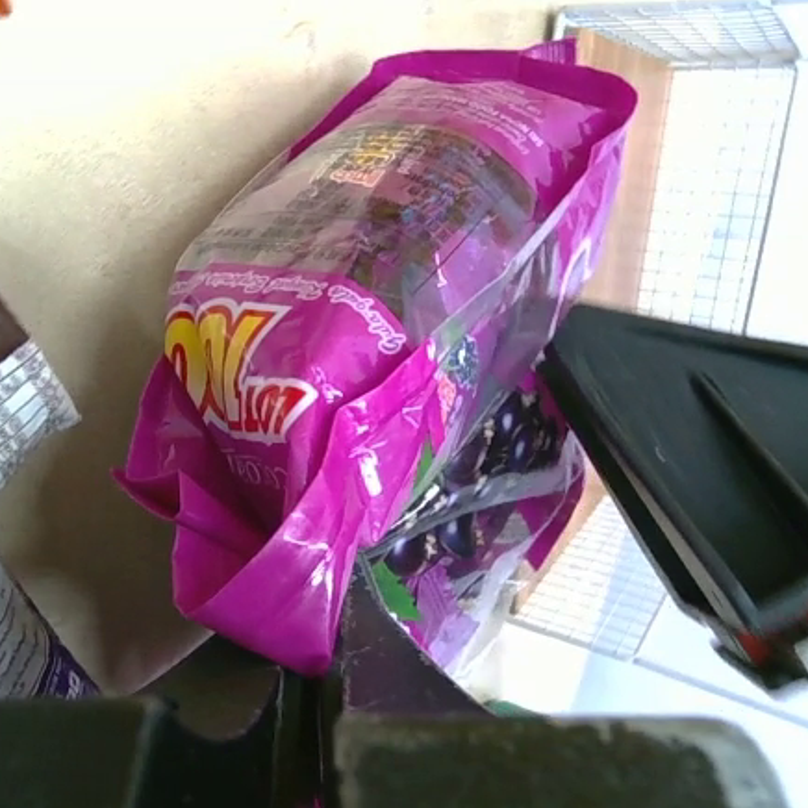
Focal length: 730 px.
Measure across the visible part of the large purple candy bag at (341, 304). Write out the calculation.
True size ~ 6.1 cm
Edge pixels: (216, 220), (492, 407)
Size in pixels = sqrt((492 - 216)**2 + (407 - 220)**2) = 333 px
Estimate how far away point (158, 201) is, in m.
0.152
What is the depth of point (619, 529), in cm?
50.2
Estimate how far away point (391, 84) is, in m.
0.163
